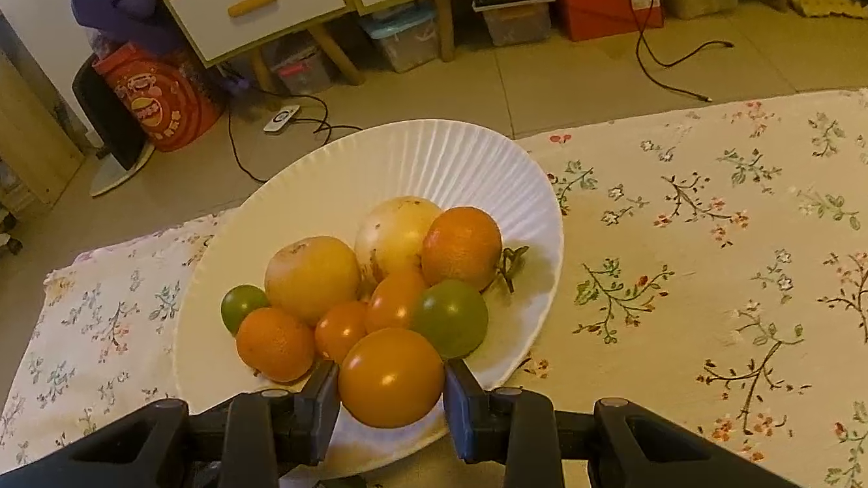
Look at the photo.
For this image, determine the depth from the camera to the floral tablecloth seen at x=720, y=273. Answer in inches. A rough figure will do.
8 in.
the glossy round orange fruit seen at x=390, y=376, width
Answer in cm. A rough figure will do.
3 cm.
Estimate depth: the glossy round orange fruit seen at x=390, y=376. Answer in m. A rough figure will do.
0.13 m.
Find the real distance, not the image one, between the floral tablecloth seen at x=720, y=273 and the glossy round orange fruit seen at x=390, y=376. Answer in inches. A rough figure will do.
7 in.
